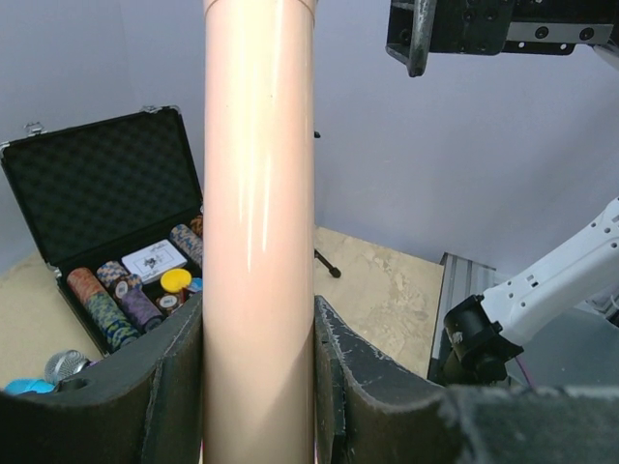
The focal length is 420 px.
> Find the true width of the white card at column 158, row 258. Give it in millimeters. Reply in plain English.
The real width of the white card at column 158, row 258 is roughly 85 millimeters.
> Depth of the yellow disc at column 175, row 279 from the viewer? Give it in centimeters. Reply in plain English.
In this image, the depth of the yellow disc at column 175, row 279 is roughly 69 centimeters.
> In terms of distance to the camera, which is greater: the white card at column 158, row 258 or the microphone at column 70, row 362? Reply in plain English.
Seen from the camera, of the white card at column 158, row 258 and the microphone at column 70, row 362 the further one is the white card.
